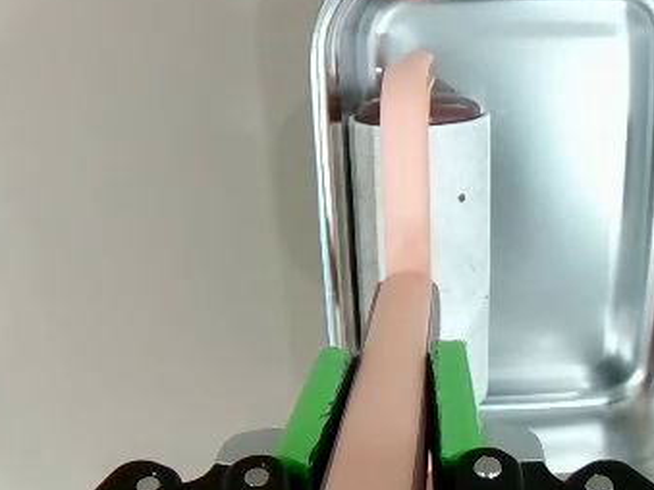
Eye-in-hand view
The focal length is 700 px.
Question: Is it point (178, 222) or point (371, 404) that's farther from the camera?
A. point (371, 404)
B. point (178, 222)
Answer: B.

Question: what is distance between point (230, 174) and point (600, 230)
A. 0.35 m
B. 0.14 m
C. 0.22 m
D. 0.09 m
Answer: B.

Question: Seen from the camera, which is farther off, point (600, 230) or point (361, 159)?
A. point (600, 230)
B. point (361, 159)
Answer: A.

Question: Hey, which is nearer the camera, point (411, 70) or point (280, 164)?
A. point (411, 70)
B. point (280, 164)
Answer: A.

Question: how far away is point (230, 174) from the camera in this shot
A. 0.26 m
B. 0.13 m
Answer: A.

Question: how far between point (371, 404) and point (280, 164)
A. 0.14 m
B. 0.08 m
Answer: A.

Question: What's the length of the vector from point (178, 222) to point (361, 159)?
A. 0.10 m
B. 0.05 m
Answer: A.

